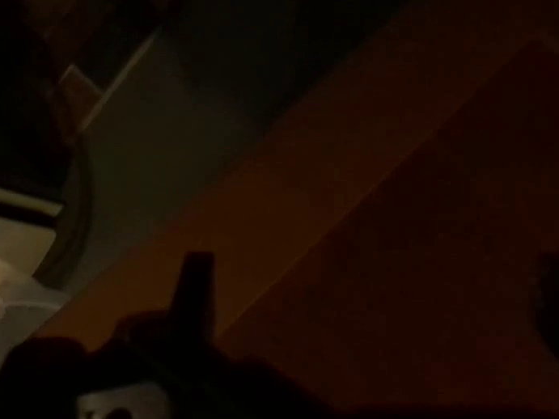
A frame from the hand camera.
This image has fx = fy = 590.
What depth would a depth sensor at the camera report for the spot at [50, 283]? Give it in inches.
23.5
Camera distance of the spot at [129, 164]? Give it in inches.
23.1
Is the gap between the camera and the spot at [142, 35] smaller than 43 inches?
yes
